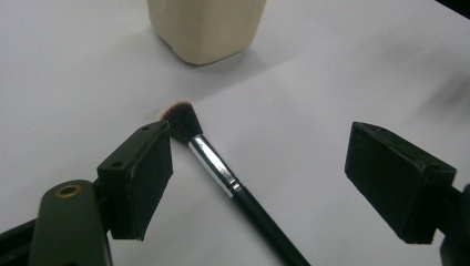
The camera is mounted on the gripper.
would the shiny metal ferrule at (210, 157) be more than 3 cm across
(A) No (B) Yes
(A)
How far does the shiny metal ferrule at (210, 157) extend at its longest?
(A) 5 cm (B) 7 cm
(A)
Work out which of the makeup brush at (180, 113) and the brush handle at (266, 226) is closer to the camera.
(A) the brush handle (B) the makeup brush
(A)
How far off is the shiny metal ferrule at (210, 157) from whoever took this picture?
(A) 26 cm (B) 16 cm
(B)
